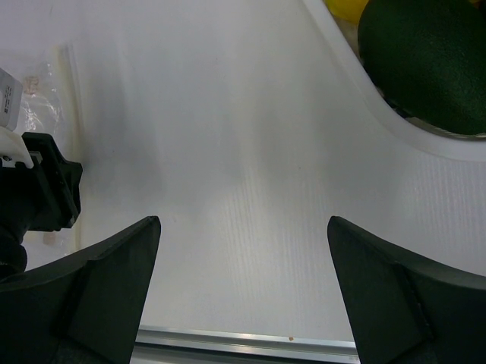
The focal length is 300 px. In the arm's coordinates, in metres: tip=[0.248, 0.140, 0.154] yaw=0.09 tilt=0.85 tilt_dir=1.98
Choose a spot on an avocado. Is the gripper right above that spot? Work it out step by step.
Avocado: at (422, 47)
Going straight down, the gripper lands at: (296, 194)
Error right in the image ≈ 0.085 m
Error up in the image ≈ 0.091 m
Image right, in the arm's axes = (cos(yaw), sin(yaw)) = (cos(0.09), sin(0.09)) = (0.996, 0.090)
Image up, in the arm's axes = (-sin(yaw), cos(yaw)) = (-0.090, 0.996)
Move = error right * image right + error up * image up = 0.085 * (0.996, 0.090) + 0.091 * (-0.090, 0.996) = (0.076, 0.098) m
Goal = tip + move = (0.248, 0.140) + (0.076, 0.098) = (0.324, 0.238) m
Distance to move = sqrt(0.076^2 + 0.098^2) = 0.124 m
Lined up (within 0.02 m)? 0.124 >= 0.02, so no
